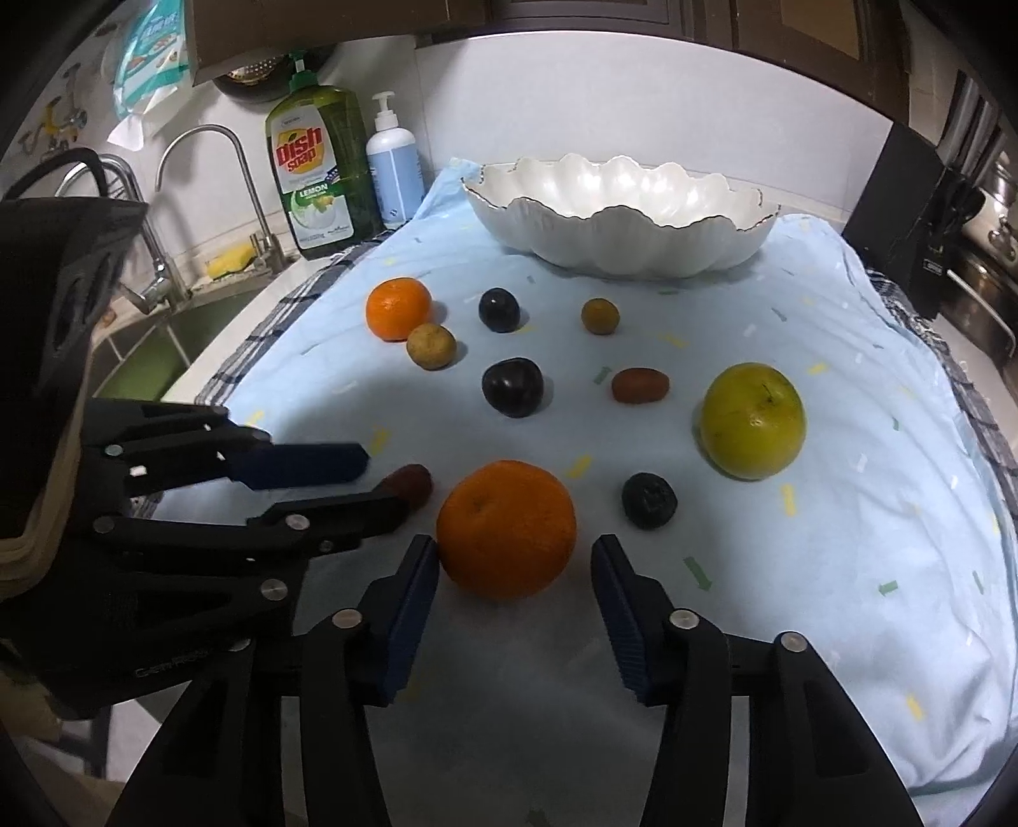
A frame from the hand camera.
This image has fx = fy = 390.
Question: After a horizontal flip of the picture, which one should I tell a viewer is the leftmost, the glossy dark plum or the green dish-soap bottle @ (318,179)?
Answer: the glossy dark plum

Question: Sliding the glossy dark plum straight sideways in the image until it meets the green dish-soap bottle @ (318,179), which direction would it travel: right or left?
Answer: left

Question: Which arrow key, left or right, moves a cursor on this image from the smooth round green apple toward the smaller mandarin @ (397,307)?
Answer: left

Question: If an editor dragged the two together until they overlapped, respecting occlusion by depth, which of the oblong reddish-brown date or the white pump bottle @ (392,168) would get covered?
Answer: the white pump bottle

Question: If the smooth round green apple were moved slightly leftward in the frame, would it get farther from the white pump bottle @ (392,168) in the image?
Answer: no

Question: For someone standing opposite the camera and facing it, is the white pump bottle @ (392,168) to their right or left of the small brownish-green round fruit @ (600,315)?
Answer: right

